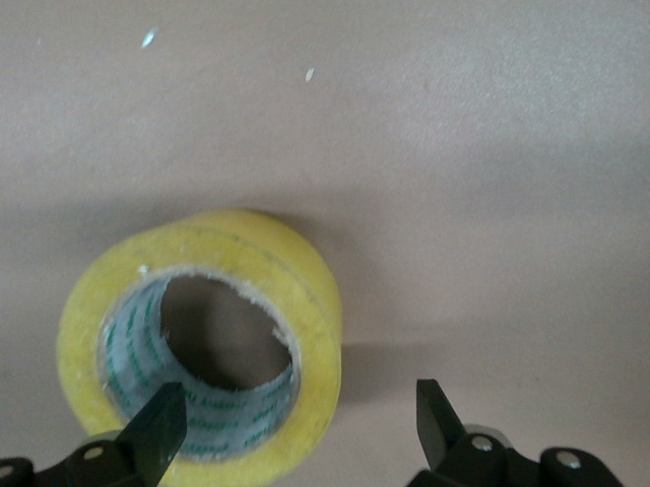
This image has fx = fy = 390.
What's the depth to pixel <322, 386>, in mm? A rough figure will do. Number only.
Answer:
135
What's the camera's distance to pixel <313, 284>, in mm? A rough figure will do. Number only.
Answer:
136
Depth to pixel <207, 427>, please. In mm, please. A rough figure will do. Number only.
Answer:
162
